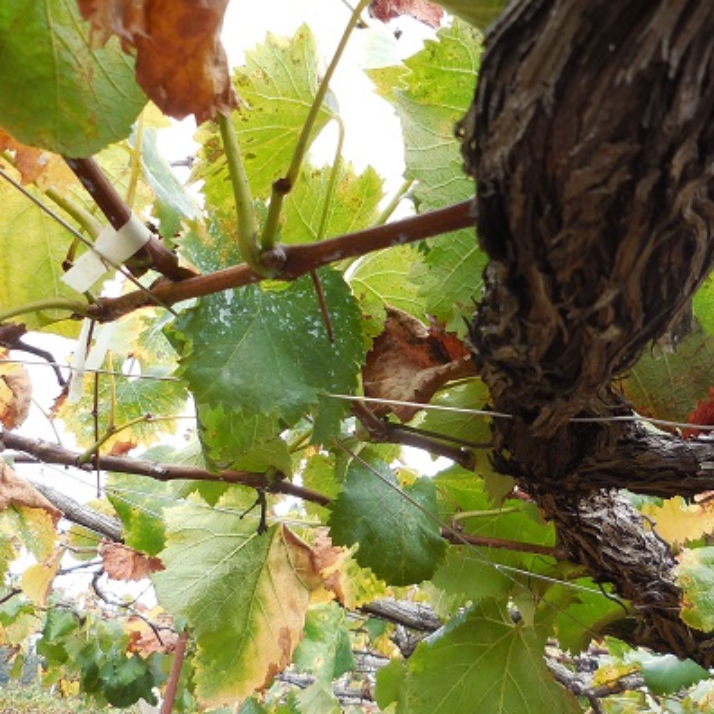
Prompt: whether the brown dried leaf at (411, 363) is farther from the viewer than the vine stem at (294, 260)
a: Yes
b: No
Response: a

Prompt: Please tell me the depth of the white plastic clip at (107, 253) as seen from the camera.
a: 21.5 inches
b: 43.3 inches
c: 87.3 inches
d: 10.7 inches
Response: a

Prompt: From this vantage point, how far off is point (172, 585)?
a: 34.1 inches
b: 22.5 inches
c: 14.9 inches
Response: a

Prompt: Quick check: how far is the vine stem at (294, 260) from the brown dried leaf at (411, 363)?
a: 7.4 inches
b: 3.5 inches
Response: a

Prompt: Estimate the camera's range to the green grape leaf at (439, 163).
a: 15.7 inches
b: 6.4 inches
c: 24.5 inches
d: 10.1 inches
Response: c

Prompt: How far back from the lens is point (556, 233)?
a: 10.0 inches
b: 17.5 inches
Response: b

